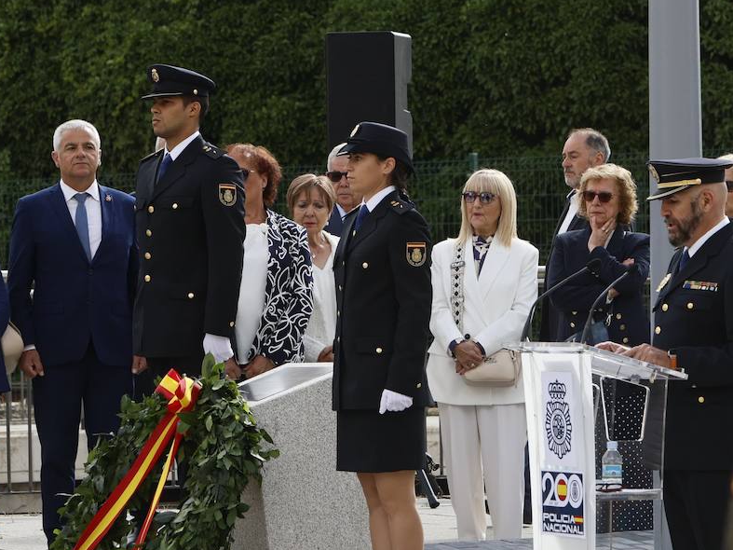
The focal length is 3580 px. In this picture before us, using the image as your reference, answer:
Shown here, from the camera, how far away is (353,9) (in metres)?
42.6

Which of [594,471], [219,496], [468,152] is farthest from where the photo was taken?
[468,152]

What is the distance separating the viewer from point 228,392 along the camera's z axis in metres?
16.1

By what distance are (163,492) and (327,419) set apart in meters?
0.90

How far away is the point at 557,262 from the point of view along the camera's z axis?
19955 mm

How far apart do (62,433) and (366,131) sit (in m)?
5.34

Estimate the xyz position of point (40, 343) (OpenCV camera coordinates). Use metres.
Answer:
(-1.79, 0.38, 19.66)

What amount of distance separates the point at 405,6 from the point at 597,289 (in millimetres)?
22930

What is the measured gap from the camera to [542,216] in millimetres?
33217

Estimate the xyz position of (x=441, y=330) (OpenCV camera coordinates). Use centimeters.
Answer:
(44, 32, 2094)

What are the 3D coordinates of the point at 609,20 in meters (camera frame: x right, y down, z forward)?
(2.76, -2.89, 40.63)

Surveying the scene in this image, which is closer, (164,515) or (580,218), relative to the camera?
(164,515)

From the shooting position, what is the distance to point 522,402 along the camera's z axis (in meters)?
20.8

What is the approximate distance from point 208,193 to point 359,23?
24.6 metres

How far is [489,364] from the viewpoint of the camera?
20.7 meters

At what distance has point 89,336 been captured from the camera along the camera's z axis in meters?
19.6

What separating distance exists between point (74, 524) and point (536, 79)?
24.3m

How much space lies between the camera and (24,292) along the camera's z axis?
1980 cm

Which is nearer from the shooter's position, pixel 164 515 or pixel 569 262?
pixel 164 515

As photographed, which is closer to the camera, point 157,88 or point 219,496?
point 219,496

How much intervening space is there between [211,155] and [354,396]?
12.8 ft

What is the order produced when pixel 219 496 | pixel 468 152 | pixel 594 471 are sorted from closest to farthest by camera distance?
pixel 594 471
pixel 219 496
pixel 468 152

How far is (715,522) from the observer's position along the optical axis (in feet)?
40.6
